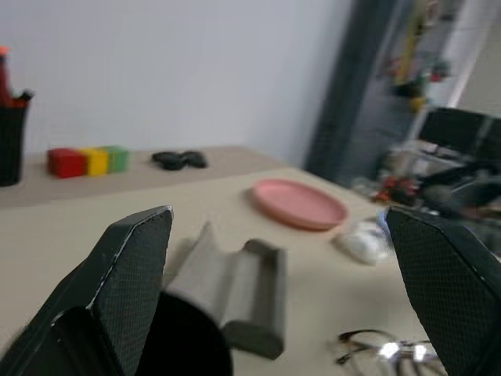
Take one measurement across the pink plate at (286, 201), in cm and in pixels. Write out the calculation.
Actual size ≈ 18.5 cm
Edge pixels: (252, 190), (344, 220)
Apparent size = √((344 - 252)² + (220 - 190)²) = 97 px
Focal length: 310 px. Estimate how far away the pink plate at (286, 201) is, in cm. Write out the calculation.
Distance = focal length · actual size / apparent size = 310 · 18.5 / 97 = 59.1 cm
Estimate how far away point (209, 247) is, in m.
0.381
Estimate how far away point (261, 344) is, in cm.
26.5
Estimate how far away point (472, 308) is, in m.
0.063
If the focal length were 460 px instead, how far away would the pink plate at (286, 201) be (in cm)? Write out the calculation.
Distance = focal length · actual size / apparent size = 460 · 18.5 / 97 = 87.7 cm
